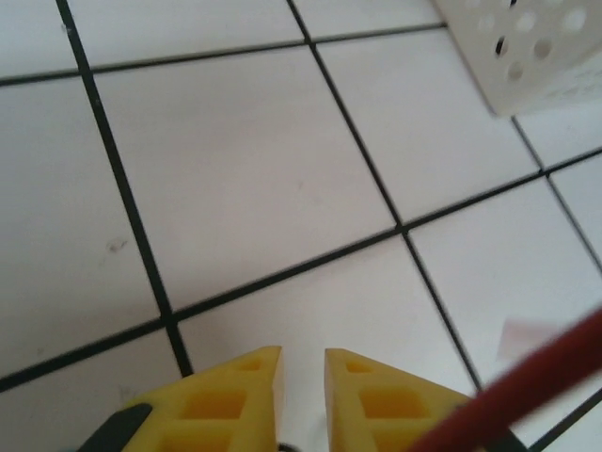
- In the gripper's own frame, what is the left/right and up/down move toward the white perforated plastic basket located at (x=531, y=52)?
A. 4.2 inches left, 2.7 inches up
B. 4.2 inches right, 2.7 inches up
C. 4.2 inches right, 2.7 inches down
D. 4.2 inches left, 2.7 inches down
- B
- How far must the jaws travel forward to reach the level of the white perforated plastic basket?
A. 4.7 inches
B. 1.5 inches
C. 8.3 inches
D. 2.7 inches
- A
